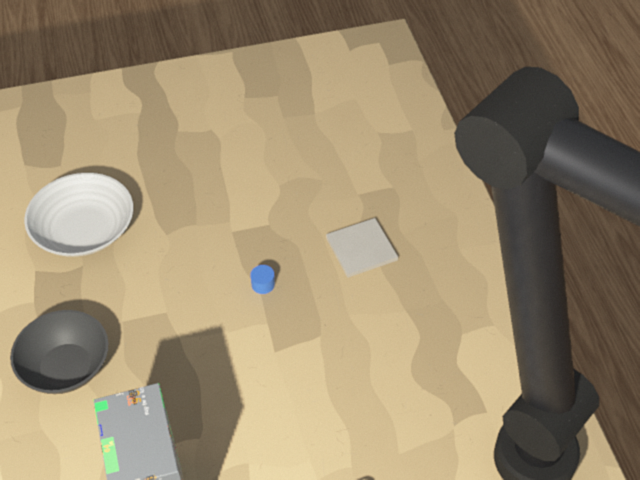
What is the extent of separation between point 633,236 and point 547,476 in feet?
3.961

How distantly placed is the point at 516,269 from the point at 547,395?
0.549 ft

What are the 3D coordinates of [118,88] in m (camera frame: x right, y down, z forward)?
(-0.300, -0.226, 1.491)

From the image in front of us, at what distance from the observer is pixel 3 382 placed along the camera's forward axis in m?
1.179

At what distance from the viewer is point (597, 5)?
8.670ft

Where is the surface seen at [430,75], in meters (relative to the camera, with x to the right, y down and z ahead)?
(0.166, -0.247, 1.502)

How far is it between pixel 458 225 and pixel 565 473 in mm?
379

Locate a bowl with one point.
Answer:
(59, 352)

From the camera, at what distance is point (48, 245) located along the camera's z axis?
4.223 ft

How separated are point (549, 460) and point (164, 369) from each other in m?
0.457

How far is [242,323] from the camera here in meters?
1.227

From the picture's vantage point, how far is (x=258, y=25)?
8.548 feet

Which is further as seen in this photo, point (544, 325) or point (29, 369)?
point (29, 369)

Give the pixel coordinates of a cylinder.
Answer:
(262, 279)

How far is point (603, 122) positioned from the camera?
2.372m

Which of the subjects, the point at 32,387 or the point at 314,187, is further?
the point at 314,187

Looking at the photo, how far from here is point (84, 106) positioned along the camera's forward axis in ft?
4.815

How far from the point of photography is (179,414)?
3.773 ft

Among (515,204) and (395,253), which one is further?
(395,253)
